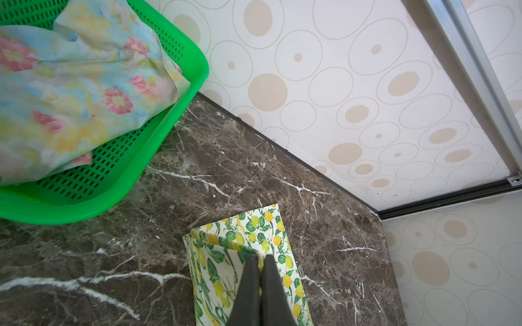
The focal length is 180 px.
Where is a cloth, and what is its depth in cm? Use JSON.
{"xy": [89, 76], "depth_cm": 30.5}
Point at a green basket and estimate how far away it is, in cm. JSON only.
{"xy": [71, 196], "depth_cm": 25.1}
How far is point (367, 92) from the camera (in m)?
0.45
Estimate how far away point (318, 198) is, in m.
0.59
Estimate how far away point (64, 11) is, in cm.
30.0
